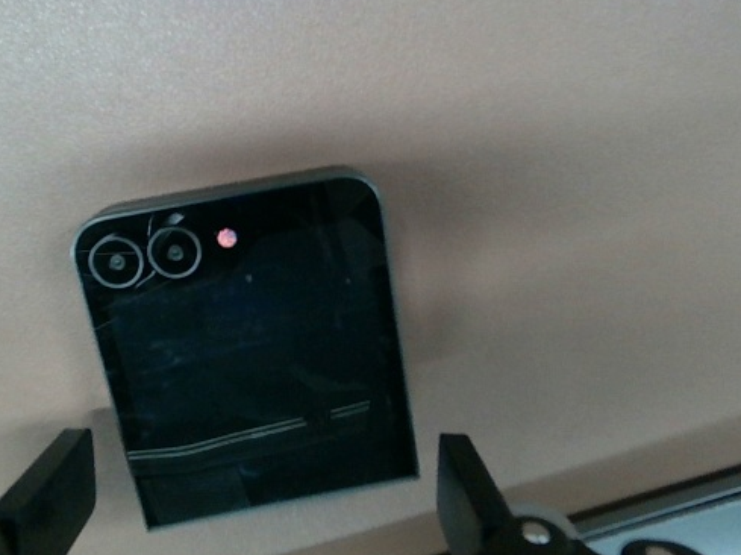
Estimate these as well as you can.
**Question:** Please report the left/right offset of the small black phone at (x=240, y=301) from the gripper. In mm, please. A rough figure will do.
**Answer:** Measured left/right from the fingertips, the small black phone at (x=240, y=301) sits 5 mm left.

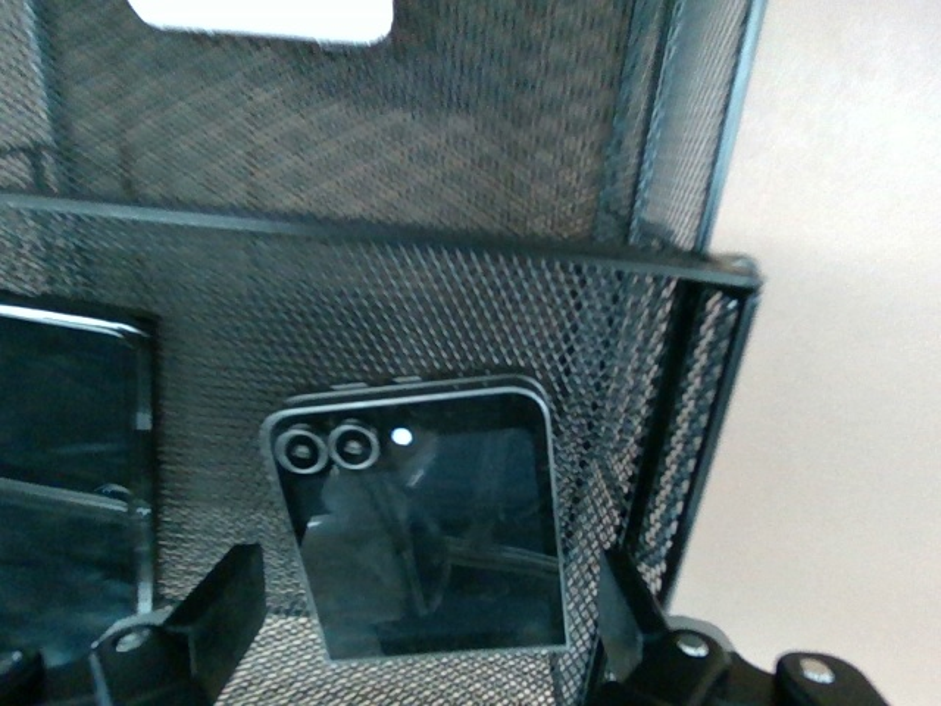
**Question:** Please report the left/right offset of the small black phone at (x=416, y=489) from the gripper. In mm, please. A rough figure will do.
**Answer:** Measured left/right from the fingertips, the small black phone at (x=416, y=489) sits 7 mm left.

